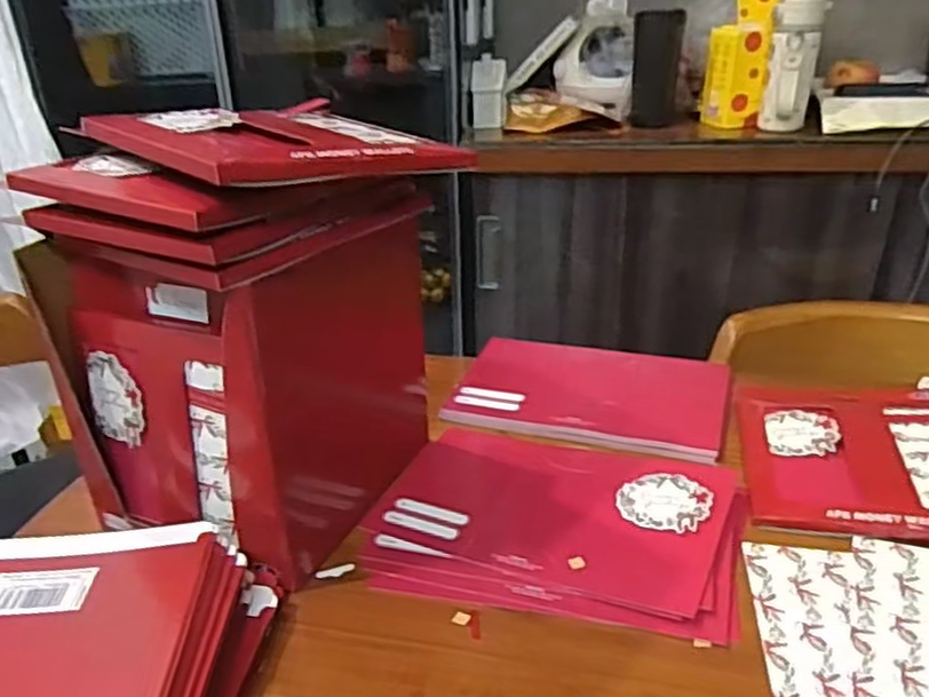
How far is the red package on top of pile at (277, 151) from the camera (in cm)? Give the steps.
Endpoints: (80, 123), (474, 159)
Physical size ≈ 26.9 cm
Apparent size = √((474 - 80)² + (159 - 123)²) = 396 px
Focal length ≈ 780 px
Depth = focal length × physical size / apparent size = 780 × 26.9 / 396 = 53.0 cm
